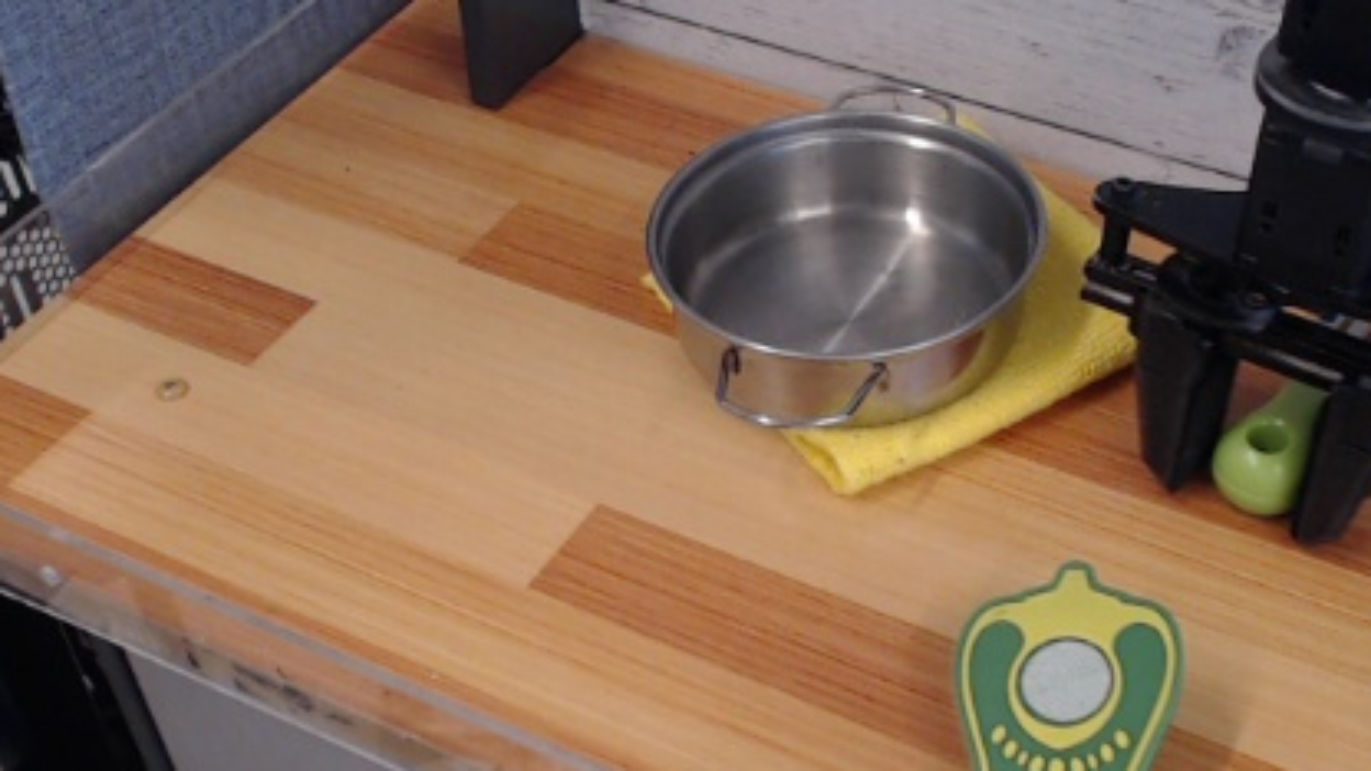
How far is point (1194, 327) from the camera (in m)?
0.443
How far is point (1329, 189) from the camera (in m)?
0.409
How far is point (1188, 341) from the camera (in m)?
0.446
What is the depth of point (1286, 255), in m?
0.423
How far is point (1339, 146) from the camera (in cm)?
40.3
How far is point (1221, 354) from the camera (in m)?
0.470
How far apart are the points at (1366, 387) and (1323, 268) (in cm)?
2.8
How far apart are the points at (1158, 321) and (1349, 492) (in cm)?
5.7
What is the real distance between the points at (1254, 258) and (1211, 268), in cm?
2.1
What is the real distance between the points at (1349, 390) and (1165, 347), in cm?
4.3
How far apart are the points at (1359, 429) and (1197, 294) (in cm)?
4.7
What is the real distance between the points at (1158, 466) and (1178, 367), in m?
0.031
